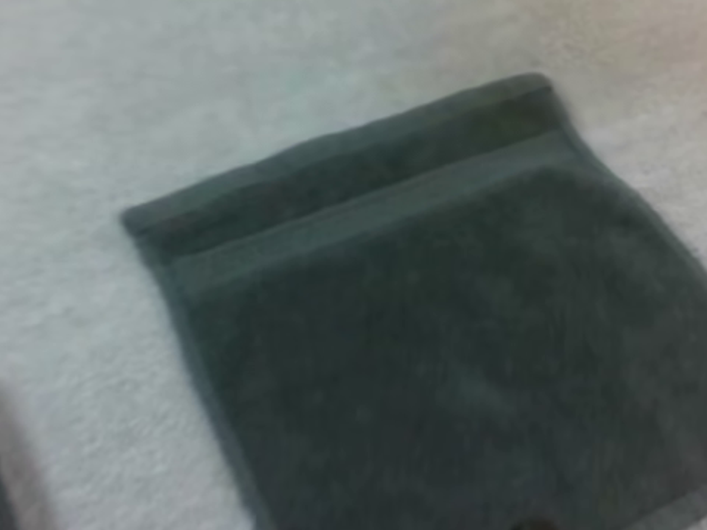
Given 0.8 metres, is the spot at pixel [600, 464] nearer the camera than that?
Yes
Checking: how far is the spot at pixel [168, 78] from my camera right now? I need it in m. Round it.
Approx. 0.53 metres
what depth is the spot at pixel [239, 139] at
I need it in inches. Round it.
Approx. 20 inches
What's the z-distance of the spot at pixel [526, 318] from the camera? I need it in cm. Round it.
Approx. 48 centimetres
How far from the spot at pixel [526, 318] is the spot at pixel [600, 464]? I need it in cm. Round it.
Approx. 8 centimetres
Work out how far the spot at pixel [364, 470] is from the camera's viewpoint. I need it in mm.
Approx. 428 millimetres
